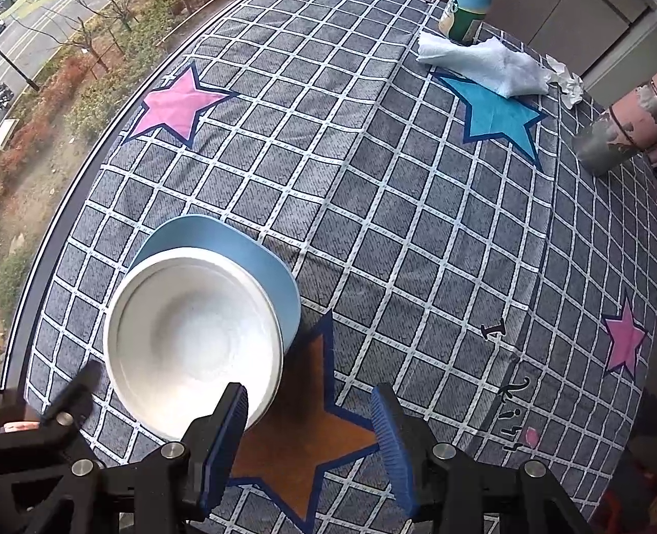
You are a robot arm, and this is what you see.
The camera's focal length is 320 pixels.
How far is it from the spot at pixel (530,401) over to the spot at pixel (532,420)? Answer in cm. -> 2.4 cm.
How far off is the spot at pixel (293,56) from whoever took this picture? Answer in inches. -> 12.3 in.
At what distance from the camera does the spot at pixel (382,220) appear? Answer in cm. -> 27.4 cm.
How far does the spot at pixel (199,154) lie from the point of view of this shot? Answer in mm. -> 277 mm.
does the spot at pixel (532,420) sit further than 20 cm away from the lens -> Yes.
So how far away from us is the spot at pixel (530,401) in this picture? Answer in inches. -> 9.9 in.
